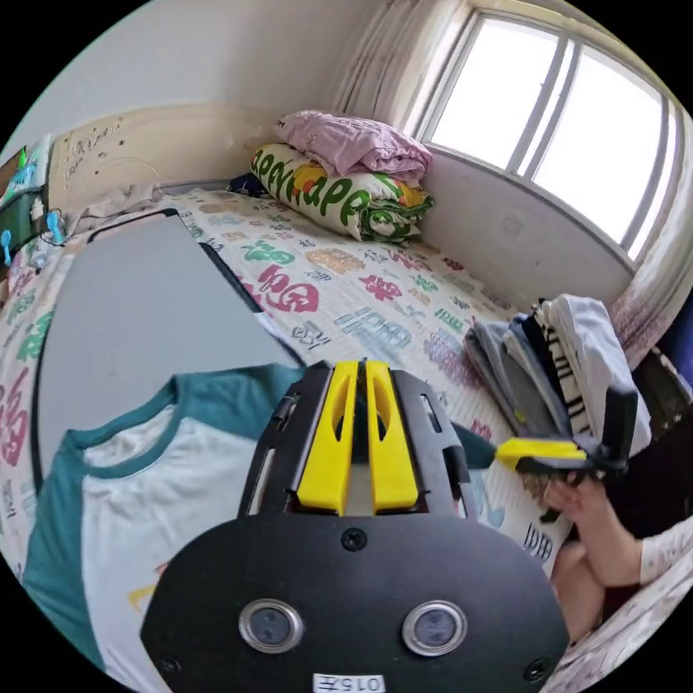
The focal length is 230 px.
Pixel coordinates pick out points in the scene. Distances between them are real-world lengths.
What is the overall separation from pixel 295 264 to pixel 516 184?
63.05 inches

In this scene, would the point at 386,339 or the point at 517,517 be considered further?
the point at 386,339

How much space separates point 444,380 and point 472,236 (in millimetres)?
1447

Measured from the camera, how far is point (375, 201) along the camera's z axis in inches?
49.69

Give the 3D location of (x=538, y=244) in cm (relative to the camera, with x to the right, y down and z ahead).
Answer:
(128.3, -71.8, 115.1)

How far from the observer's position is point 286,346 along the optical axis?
55.3 cm

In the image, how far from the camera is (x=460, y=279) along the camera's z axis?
143.9 centimetres

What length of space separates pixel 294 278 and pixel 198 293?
0.350 meters

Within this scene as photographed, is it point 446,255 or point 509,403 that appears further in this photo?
point 446,255

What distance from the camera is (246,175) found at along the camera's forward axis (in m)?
1.724

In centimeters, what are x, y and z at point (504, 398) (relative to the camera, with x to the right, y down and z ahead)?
(48.4, 15.5, 59.8)

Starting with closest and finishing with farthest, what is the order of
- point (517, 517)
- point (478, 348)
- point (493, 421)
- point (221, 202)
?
point (517, 517), point (493, 421), point (478, 348), point (221, 202)

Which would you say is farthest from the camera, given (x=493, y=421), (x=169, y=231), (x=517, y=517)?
(x=169, y=231)

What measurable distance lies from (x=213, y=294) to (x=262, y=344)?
0.873 feet

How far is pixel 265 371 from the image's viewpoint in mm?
469

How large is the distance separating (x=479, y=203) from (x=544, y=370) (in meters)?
1.447

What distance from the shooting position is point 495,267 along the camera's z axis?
4.777 ft

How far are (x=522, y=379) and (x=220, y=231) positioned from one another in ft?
4.797

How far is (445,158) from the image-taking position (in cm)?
137.0

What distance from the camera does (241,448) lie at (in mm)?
354

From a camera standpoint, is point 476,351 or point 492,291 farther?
point 492,291

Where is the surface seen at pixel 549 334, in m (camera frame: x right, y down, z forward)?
(0.584, -0.042, 0.513)

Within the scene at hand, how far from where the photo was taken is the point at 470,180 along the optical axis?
4.373 ft
